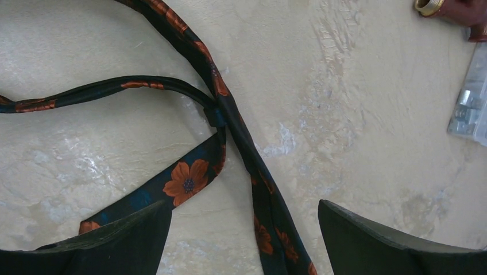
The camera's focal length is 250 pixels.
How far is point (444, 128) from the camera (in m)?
0.32
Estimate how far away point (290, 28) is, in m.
0.23
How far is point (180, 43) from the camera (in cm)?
18.7
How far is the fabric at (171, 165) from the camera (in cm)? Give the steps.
Actual size ≈ 15.8 cm
Opposite edges: (80, 226), (242, 119)
Apparent size = √((242 - 80)² + (226 - 119)²) = 194 px
Distance = focal length · actual size / apparent size = 250 · 15.8 / 194 = 20.4 cm
